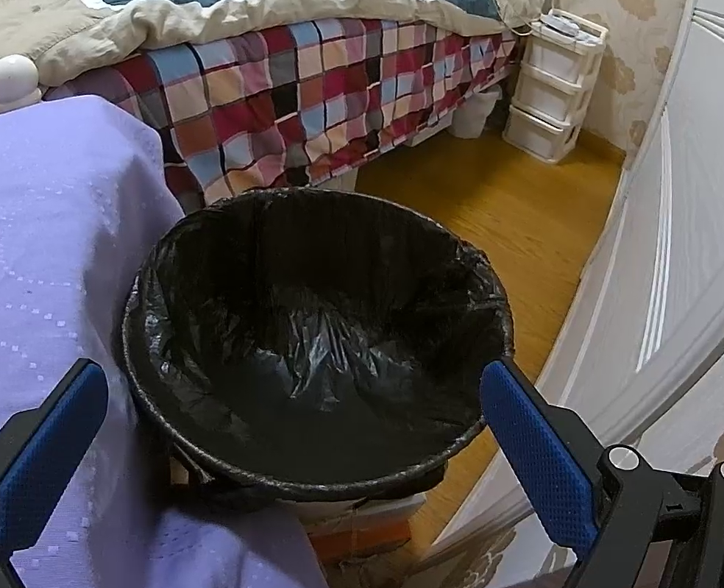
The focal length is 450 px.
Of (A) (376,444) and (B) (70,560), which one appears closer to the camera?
(B) (70,560)

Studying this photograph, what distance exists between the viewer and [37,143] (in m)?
0.277

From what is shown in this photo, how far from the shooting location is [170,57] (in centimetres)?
50.2

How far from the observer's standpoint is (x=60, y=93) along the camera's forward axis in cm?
40.0

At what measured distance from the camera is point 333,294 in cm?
43.2

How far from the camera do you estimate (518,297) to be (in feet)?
3.759

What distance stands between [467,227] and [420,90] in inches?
16.91

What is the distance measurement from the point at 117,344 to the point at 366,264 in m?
0.236

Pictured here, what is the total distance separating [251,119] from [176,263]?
1.411ft

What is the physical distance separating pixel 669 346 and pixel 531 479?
0.223m

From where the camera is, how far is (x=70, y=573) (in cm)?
10.8

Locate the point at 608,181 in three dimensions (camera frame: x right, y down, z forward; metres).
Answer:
(1.046, -0.428, 1.660)

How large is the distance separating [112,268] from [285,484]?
16.7cm

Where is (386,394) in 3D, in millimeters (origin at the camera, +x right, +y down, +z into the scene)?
(23, 89, 394)

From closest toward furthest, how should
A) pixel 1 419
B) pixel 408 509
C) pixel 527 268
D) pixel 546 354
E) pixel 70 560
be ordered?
pixel 70 560, pixel 1 419, pixel 408 509, pixel 546 354, pixel 527 268

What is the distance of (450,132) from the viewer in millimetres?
1689

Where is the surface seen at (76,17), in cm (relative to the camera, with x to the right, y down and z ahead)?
(-35.1, -34.3, 40.7)

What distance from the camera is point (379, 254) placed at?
16.13 inches

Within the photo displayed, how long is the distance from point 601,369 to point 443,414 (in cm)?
23.8

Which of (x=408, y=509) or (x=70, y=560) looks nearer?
(x=70, y=560)

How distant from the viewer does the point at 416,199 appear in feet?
4.514

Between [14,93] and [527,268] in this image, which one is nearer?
[14,93]

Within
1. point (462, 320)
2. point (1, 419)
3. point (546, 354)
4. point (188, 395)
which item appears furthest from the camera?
point (546, 354)
